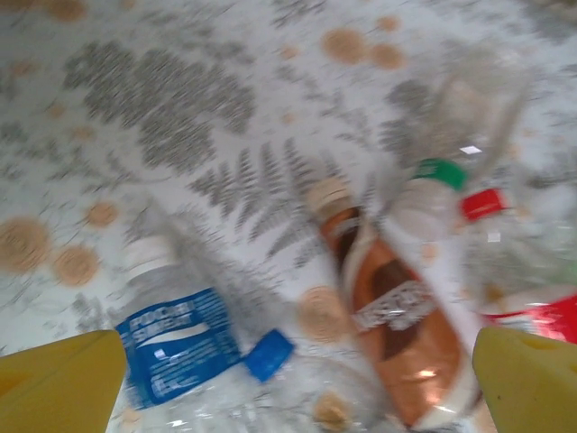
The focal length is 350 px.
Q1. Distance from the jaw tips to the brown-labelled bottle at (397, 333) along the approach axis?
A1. About 8.2 centimetres

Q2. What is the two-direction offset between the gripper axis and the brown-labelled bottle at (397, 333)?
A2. Right 5.8 centimetres, down 7.6 centimetres

